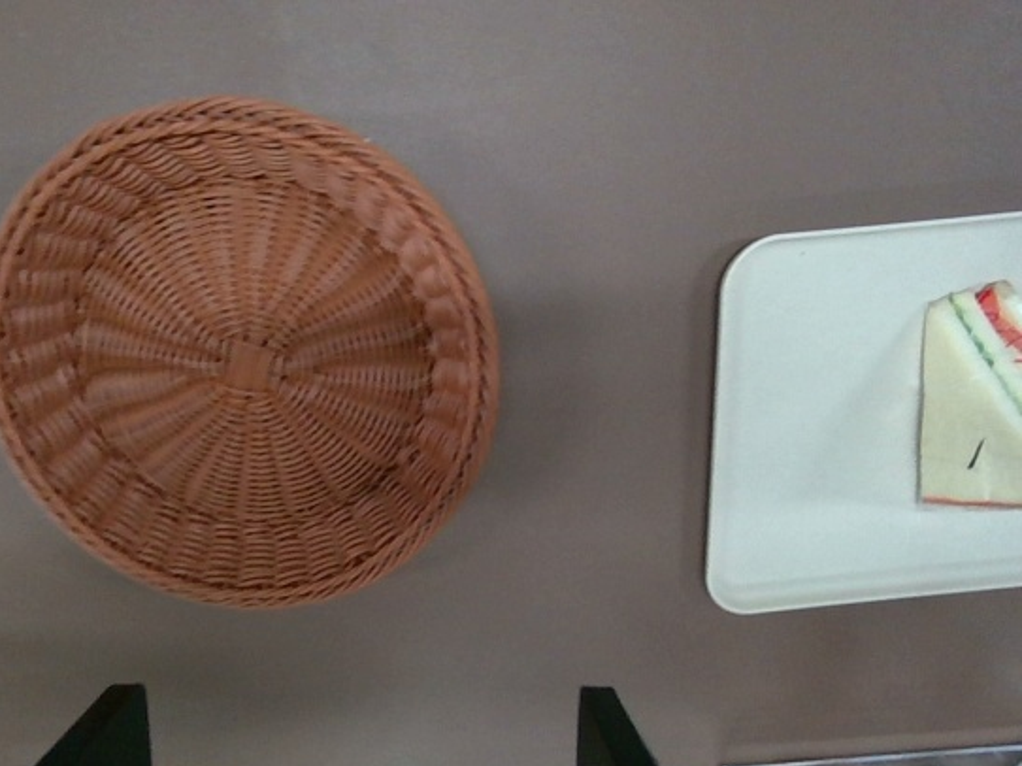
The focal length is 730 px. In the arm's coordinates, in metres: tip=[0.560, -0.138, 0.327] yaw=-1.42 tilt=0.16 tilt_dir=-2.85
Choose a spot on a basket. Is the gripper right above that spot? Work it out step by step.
Basket: pixel (234, 349)
Going straight down, the gripper lands at: (389, 387)
Gap right in the image ≈ -0.093 m
Gap up in the image ≈ 0.025 m
Image right, in the arm's axes = (cos(yaw), sin(yaw)) = (cos(-1.42), sin(-1.42)) = (0.150, -0.989)
Image up, in the arm's axes = (-sin(yaw), cos(yaw)) = (0.989, 0.150)
Move = gap right × image right + gap up × image up = -0.093 × (0.150, -0.989) + 0.025 × (0.989, 0.150) = (0.011, 0.096) m
Goal = tip + move = (0.560, -0.138) + (0.011, 0.096) = (0.571, -0.042) m
Distance to move = √(0.011² + 0.096²) = 0.097 m
Lined up (within 0.02 m)? 0.097 ≥ 0.02, so no
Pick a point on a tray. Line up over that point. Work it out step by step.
Tray: pixel (796, 434)
Going straight down, the gripper lands at: (389, 387)
Gap right in the image ≈ 0.275 m
Gap up in the image ≈ -0.041 m
Image right, in the arm's axes = (cos(yaw), sin(yaw)) = (cos(-1.42), sin(-1.42)) = (0.150, -0.989)
Image up, in the arm's axes = (-sin(yaw), cos(yaw)) = (0.989, 0.150)
Move = gap right × image right + gap up × image up = 0.275 × (0.150, -0.989) + (-0.041) × (0.989, 0.150) = (0.001, -0.278) m
Goal = tip + move = (0.560, -0.138) + (0.001, -0.278) = (0.561, -0.416) m
Distance to move = √(0.001² + (-0.278)²) = 0.278 m
Lined up to begin with (within 0.02 m)? 0.278 ≥ 0.02, so no
